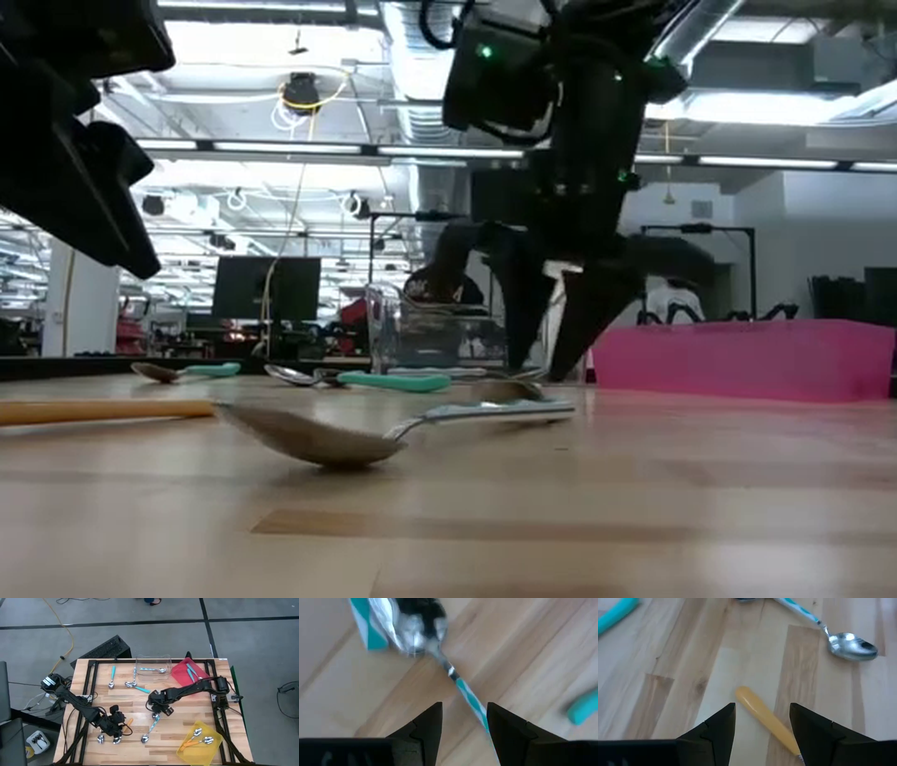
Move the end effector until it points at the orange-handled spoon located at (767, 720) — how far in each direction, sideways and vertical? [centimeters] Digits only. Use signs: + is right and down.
1, 4
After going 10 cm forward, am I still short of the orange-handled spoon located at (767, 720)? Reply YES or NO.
NO.
